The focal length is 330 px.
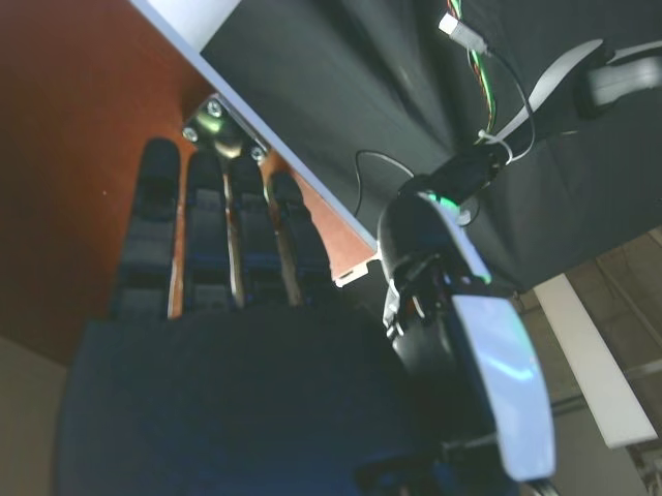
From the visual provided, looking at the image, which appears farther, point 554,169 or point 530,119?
point 554,169

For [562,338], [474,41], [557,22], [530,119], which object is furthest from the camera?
[562,338]

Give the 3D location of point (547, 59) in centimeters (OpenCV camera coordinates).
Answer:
(43.7, -42.2, 64.0)

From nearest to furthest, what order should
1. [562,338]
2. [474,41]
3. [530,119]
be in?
[474,41] → [530,119] → [562,338]

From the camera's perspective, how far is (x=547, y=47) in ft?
2.07

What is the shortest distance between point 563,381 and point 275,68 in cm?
191.7

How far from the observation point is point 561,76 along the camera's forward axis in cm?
39.8

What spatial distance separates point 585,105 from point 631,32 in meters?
0.43

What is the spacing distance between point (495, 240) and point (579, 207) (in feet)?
0.73

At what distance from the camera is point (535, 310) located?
195.7 cm

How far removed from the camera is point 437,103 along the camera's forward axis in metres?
0.69

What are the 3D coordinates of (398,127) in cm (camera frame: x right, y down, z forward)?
(14.5, -30.6, 72.0)

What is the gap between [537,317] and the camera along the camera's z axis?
6.317ft

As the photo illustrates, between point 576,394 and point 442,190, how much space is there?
1.78 metres

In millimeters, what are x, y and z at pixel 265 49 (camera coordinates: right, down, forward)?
(-136, -441, 652)

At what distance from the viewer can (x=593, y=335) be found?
4.616 feet

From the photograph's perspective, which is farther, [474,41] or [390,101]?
[390,101]

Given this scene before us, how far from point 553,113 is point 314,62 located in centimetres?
46.4

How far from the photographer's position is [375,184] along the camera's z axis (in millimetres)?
787

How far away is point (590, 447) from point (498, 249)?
128.5 centimetres

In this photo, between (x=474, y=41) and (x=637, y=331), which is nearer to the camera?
(x=474, y=41)

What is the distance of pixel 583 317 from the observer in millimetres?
1474

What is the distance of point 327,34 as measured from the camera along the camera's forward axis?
2.086ft
